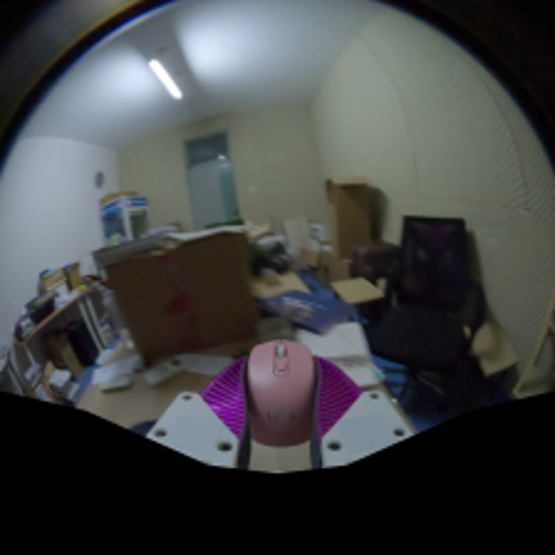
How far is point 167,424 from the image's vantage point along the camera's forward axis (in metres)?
0.070

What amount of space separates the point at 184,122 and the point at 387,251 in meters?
4.186

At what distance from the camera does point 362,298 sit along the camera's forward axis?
1362 mm

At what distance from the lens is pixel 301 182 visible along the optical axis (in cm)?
361.6

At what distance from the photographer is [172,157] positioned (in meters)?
3.312

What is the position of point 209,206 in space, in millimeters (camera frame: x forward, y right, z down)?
(3620, -1229, -1258)

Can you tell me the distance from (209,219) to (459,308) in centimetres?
379.1

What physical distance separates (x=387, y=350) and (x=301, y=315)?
48.0 cm

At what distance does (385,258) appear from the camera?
5.554ft

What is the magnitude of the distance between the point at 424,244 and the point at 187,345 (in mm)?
1298

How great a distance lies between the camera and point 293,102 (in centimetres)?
312.6

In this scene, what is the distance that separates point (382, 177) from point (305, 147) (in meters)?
2.223

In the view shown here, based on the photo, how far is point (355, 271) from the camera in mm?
1887

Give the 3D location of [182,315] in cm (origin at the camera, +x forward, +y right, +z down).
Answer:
(56.1, -26.9, 10.9)

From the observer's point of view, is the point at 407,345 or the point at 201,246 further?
the point at 407,345

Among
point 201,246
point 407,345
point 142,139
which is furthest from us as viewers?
point 142,139

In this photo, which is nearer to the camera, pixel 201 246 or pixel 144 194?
pixel 201 246

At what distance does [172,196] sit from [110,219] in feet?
4.178

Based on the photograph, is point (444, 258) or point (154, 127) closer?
point (444, 258)

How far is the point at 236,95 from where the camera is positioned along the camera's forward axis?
264.5cm

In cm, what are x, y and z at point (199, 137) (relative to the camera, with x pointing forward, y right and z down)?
(325.8, -147.7, -262.6)

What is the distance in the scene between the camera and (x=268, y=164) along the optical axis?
3.501 meters

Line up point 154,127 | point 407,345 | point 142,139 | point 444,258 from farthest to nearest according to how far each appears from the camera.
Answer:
point 142,139 → point 154,127 → point 444,258 → point 407,345
